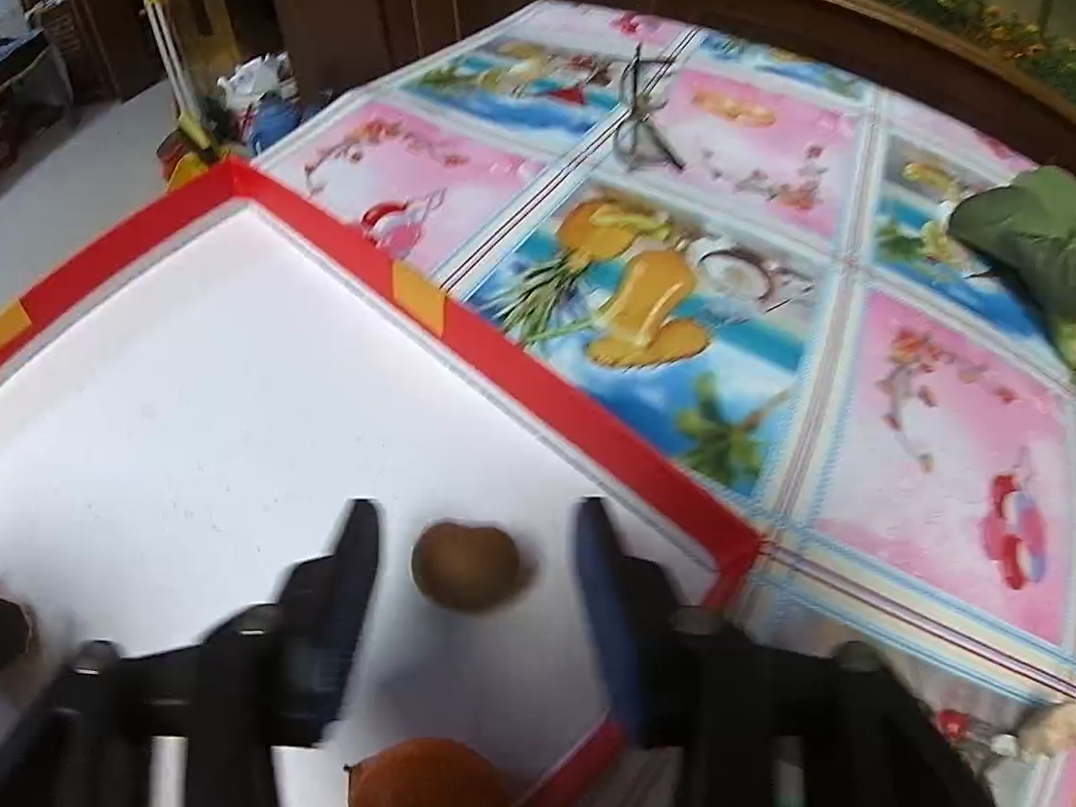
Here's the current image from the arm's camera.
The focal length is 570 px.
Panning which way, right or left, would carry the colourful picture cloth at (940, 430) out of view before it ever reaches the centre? left
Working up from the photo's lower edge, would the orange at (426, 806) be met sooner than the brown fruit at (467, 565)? yes
